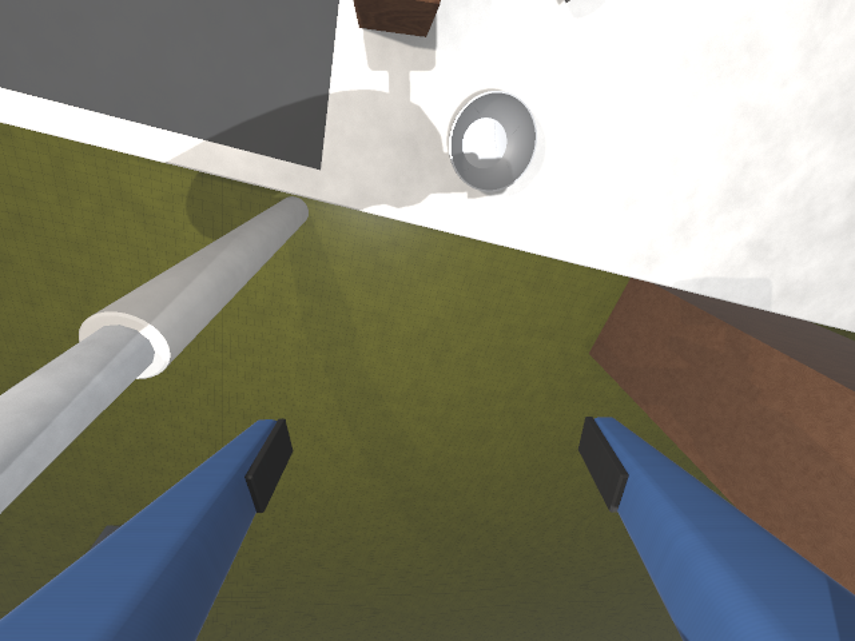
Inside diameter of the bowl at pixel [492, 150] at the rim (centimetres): 8.1
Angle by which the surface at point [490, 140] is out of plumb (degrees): 90
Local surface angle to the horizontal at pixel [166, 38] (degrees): 0
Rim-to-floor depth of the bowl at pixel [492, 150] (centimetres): 3.1
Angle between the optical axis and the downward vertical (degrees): 29
